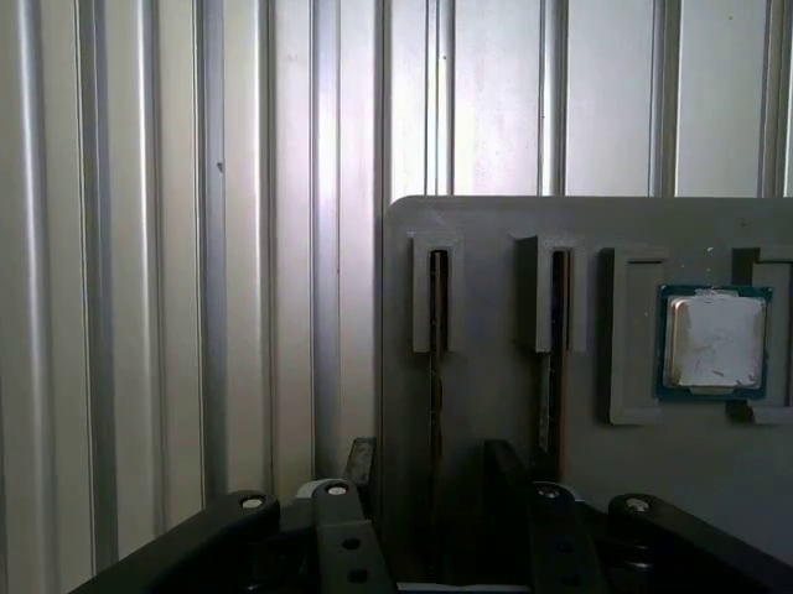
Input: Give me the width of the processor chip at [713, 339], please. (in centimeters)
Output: About 3.4 cm across.
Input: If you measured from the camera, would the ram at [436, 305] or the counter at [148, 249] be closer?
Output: Should be the ram.
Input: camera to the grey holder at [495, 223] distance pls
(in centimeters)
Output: Approximately 16.0 cm.
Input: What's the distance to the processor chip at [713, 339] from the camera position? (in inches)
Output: Depth: 6.0 in.
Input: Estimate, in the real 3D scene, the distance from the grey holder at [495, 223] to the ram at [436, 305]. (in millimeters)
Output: They're about 38 mm apart.
